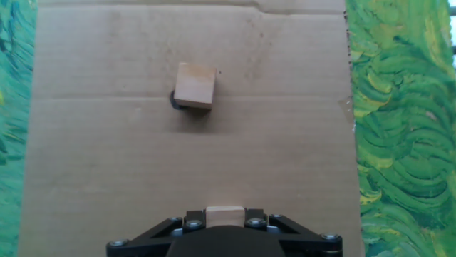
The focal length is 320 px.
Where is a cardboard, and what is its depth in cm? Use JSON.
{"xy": [135, 161], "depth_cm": 27.8}
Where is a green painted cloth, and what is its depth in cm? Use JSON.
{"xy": [402, 70], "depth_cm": 30.6}
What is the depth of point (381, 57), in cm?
30.7
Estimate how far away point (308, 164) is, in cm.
28.5
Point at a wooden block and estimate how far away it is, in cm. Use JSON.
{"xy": [194, 92], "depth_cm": 25.6}
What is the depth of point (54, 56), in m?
0.289
